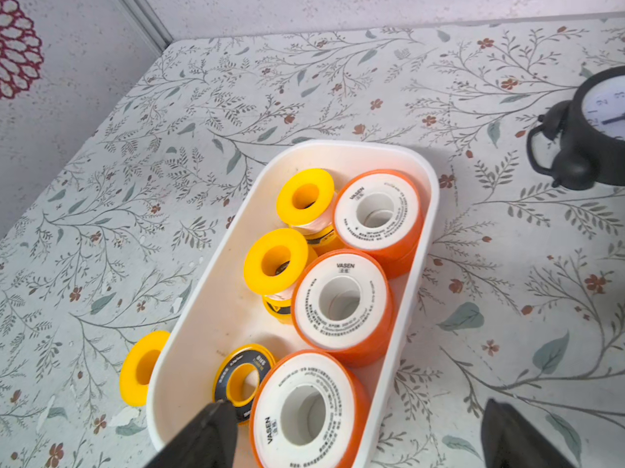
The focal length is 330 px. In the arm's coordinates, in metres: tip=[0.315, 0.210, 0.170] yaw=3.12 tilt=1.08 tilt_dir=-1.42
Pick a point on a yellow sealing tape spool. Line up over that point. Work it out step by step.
Yellow sealing tape spool: at (145, 351)
Spot straight below the gripper: (428, 451)
Error right in the image ≈ -0.239 m
Error up in the image ≈ 0.070 m
Image right, in the arm's axes = (cos(yaw), sin(yaw)) = (cos(3.12), sin(3.12)) = (-1.000, 0.022)
Image up, in the arm's axes = (-sin(yaw), cos(yaw)) = (-0.022, -1.000)
Move = error right × image right + error up × image up = -0.239 × (-1.000, 0.022) + 0.070 × (-0.022, -1.000) = (0.237, -0.075) m
New position = tip + move = (0.315, 0.210) + (0.237, -0.075) = (0.552, 0.135) m
Distance to move = √(0.237² + (-0.075)²) = 0.249 m
Lined up before the move (within 0.02 m)? 0.249 ≥ 0.02, so no
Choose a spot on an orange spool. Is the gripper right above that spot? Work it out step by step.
Orange spool: at (310, 386)
Spot straight below the gripper: (428, 451)
Error right in the image ≈ -0.066 m
Error up in the image ≈ 0.032 m
Image right, in the arm's axes = (cos(yaw), sin(yaw)) = (cos(3.12), sin(3.12)) = (-1.000, 0.022)
Image up, in the arm's axes = (-sin(yaw), cos(yaw)) = (-0.022, -1.000)
Move = error right × image right + error up × image up = -0.066 × (-1.000, 0.022) + 0.032 × (-0.022, -1.000) = (0.065, -0.033) m
New position = tip + move = (0.315, 0.210) + (0.065, -0.033) = (0.380, 0.177) m
Distance to move = √(0.065² + (-0.033)²) = 0.073 m
Lined up (within 0.02 m)? 0.073 ≥ 0.02, so no
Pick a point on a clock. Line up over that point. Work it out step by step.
Clock: at (623, 127)
Spot straight below the gripper: (428, 451)
Error right in the image ≈ 0.177 m
Error up in the image ≈ 0.202 m
Image right, in the arm's axes = (cos(yaw), sin(yaw)) = (cos(3.12), sin(3.12)) = (-1.000, 0.022)
Image up, in the arm's axes = (-sin(yaw), cos(yaw)) = (-0.022, -1.000)
Move = error right × image right + error up × image up = 0.177 × (-1.000, 0.022) + 0.202 × (-0.022, -1.000) = (-0.181, -0.198) m
New position = tip + move = (0.315, 0.210) + (-0.181, -0.198) = (0.134, 0.012) m
Distance to move = √((-0.181)² + (-0.198)²) = 0.268 m
Lined up before the move (within 0.02 m)? 0.268 ≥ 0.02, so no
